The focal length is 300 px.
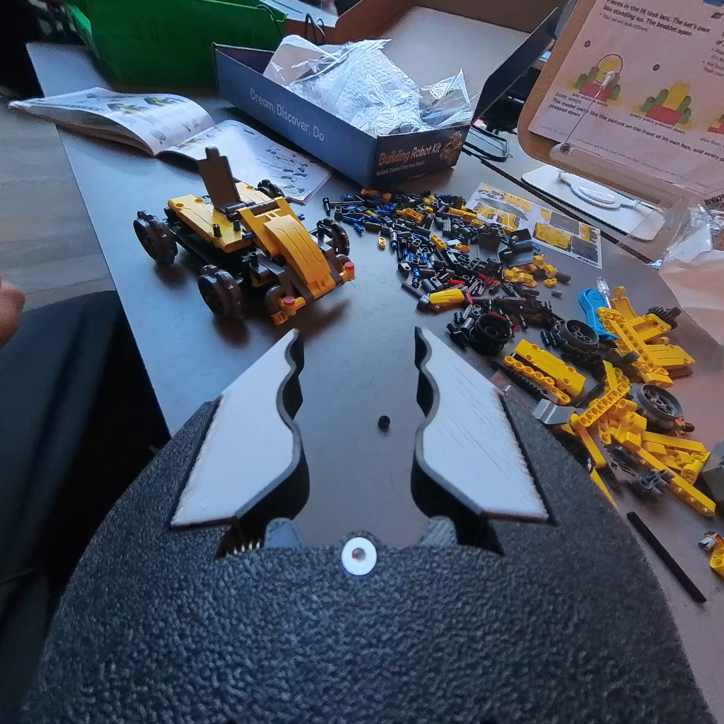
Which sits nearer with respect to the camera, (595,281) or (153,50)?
(595,281)

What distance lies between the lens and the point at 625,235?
1.519 feet

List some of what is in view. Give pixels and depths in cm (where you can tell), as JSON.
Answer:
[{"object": "blue cardboard box", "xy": [333, 129], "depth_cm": 36.8}, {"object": "sticker sheet", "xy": [536, 227]}, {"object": "table", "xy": [352, 372], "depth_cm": 21.7}, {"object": "stand", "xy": [634, 90], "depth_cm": 38.2}, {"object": "thin black axle", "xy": [666, 556], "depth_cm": 17.3}, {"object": "green bin", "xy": [176, 39], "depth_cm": 45.5}]

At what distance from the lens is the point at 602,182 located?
0.415 meters

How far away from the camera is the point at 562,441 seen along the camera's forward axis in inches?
7.56

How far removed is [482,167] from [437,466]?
618mm

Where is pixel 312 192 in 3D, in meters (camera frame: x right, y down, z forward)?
(-0.060, -0.203, 0.365)

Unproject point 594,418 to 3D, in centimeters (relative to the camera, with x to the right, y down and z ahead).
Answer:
(16.2, 3.9, 21.1)

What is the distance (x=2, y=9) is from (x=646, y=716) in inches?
96.12

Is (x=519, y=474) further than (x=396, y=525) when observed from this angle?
No

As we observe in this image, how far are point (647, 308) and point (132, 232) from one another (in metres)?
0.533

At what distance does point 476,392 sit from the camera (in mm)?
96

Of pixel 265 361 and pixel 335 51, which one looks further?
pixel 335 51

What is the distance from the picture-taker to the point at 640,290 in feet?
1.204

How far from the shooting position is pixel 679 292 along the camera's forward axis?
32.6 cm

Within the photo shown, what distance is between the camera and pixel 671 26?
1.174ft

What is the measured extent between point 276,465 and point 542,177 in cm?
69.0

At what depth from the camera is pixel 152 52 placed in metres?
0.452
